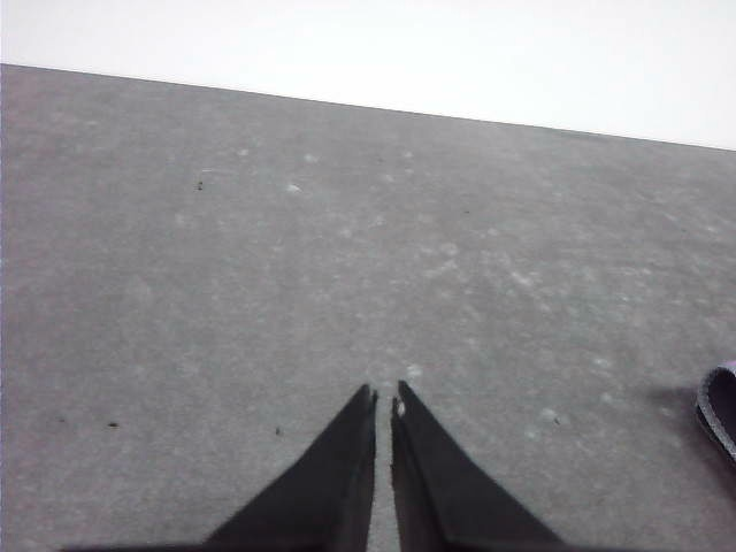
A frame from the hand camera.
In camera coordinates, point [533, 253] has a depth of 44.1 cm.
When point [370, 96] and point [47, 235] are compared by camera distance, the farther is point [370, 96].
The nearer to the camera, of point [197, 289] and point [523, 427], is point [523, 427].
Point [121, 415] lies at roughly 24.3 cm from the camera.
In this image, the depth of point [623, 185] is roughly 61.7 cm.
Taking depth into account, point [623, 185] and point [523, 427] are 43.9 cm apart.
